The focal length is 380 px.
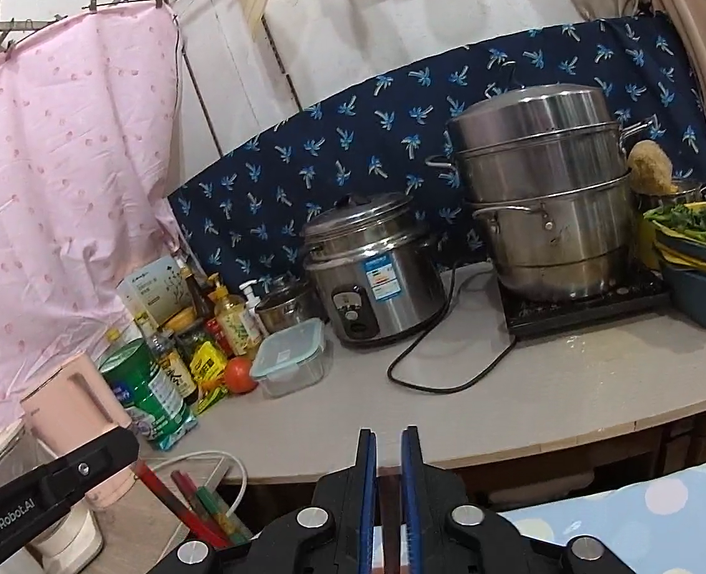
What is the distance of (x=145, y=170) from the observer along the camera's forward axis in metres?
0.961

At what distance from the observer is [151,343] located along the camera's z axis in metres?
0.788

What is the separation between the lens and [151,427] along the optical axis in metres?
0.660

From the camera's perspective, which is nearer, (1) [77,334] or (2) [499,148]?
(2) [499,148]

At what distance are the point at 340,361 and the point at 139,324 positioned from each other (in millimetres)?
481

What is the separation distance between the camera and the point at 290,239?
1.056m

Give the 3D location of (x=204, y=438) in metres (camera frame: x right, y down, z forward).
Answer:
(-0.295, 0.282, 0.669)

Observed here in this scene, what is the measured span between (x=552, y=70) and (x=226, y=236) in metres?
0.969

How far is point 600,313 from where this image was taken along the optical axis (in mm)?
499

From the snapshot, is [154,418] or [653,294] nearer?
[653,294]

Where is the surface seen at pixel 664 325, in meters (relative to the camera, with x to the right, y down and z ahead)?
(0.468, 0.039, 0.444)

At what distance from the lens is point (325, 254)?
28.14 inches

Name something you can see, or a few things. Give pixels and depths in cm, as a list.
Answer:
- chopsticks (198, 507): 21.7 cm

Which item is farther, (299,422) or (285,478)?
(299,422)

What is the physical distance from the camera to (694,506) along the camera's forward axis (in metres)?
0.211

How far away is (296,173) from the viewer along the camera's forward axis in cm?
95.6

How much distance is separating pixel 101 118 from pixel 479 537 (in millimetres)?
1144

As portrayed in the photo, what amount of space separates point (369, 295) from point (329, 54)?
27.83 inches
